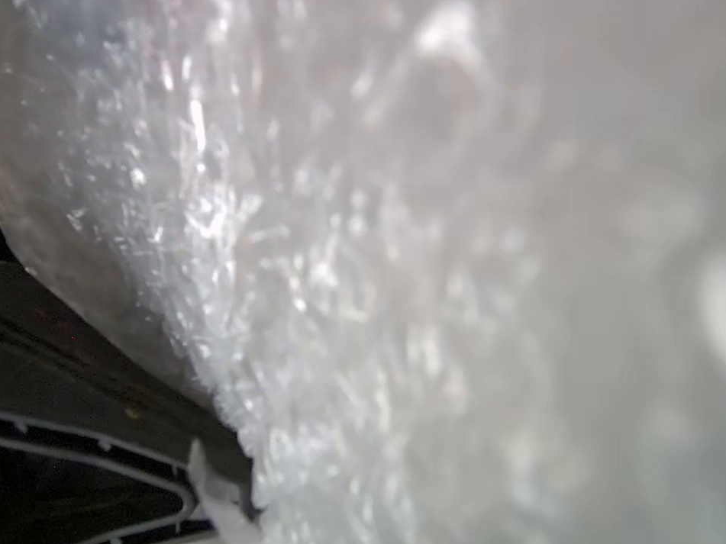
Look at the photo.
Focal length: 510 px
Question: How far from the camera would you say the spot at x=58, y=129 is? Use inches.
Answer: around 3.8 inches

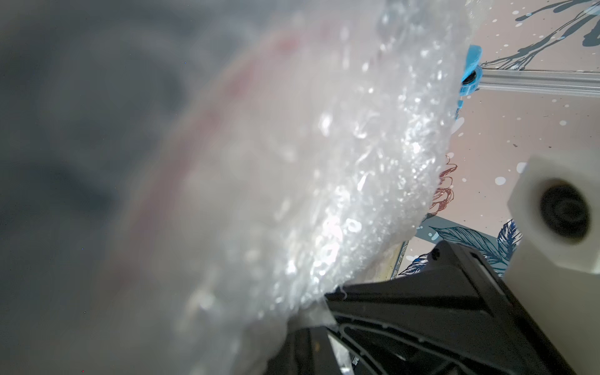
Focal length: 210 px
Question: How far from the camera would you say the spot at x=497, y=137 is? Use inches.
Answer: around 25.4 inches

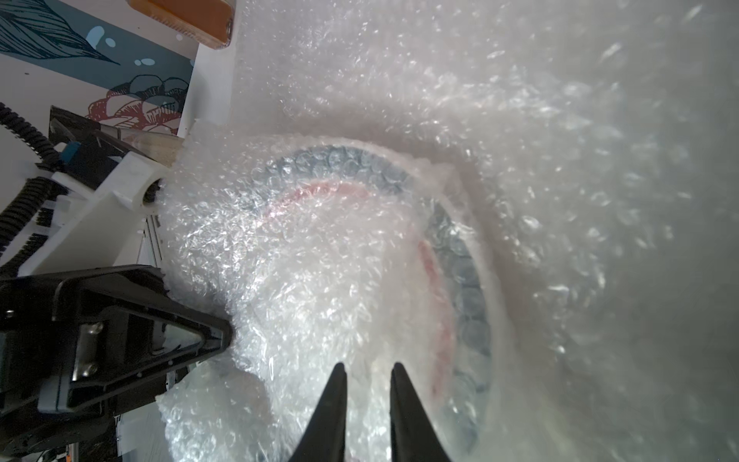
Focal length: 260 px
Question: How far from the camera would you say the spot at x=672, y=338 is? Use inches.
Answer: around 3.1 inches

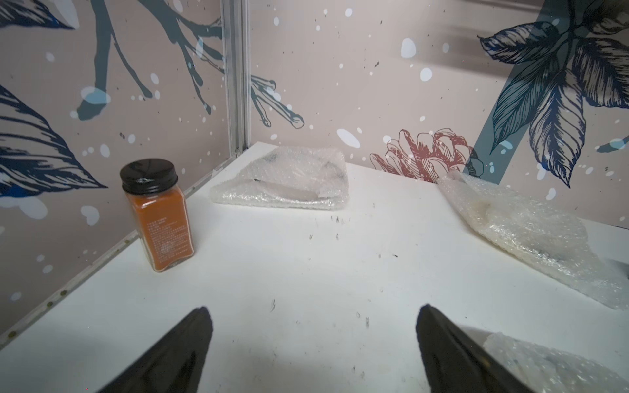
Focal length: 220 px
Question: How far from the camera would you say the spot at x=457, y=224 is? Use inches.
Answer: around 15.4 inches

